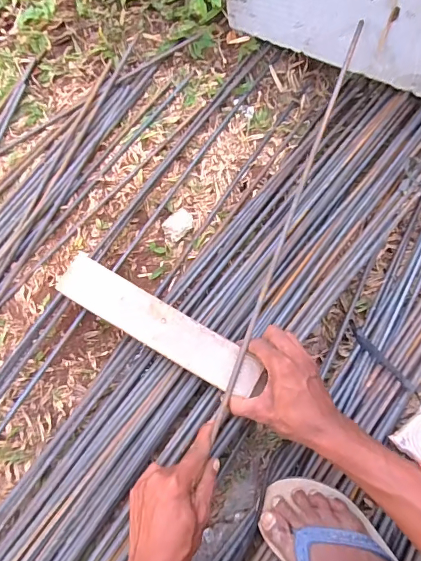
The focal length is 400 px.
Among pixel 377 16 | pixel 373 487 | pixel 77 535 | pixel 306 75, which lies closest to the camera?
pixel 373 487

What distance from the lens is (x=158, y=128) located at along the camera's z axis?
67.4 cm

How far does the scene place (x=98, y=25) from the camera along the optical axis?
2.315 ft

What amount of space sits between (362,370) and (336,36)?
52.7 centimetres

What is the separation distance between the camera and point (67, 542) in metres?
0.472

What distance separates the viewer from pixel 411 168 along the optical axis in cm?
60.0

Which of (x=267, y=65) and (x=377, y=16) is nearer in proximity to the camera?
(x=377, y=16)

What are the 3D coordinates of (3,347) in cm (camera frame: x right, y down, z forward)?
(-29.7, 9.6, 57.8)

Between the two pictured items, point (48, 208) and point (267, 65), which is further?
point (267, 65)

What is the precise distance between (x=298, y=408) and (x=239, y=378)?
0.271 feet

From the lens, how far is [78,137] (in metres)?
0.648

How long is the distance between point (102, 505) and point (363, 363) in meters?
0.396

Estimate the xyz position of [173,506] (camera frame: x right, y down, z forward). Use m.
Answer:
(-0.036, 0.223, 0.395)

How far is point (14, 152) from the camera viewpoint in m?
0.658

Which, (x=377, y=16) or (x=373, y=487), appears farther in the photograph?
(x=377, y=16)

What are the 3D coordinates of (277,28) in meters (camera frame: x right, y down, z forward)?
(0.116, -0.433, 0.689)

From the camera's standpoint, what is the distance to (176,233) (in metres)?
0.626

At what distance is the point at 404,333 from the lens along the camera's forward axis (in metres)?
0.587

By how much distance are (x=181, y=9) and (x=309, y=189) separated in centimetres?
41.9

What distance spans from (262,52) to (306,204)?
0.320 meters

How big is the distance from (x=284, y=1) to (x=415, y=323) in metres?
0.544

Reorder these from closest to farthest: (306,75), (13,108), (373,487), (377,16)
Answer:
(373,487), (377,16), (13,108), (306,75)

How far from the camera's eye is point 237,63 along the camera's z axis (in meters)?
0.716
